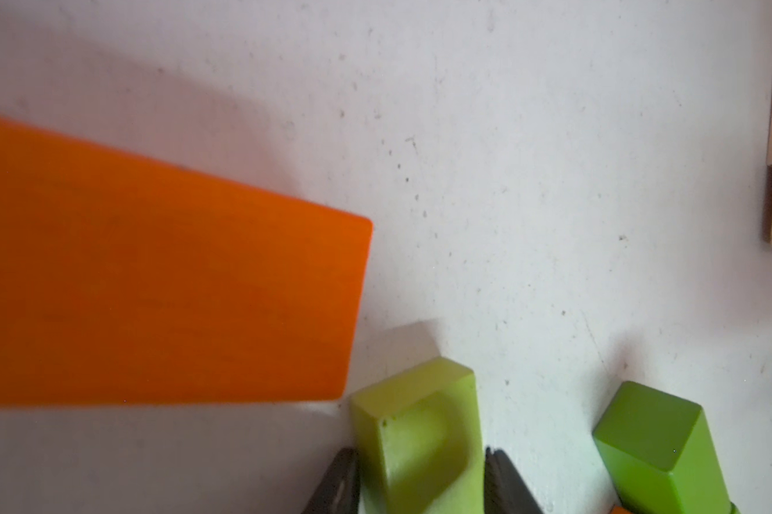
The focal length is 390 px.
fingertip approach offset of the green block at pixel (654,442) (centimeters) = 3.6
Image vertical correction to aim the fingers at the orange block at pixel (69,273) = up
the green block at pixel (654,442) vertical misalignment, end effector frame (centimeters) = down: 3.6
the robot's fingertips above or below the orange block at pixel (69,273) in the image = below
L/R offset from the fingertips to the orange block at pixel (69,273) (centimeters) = left: 4.0
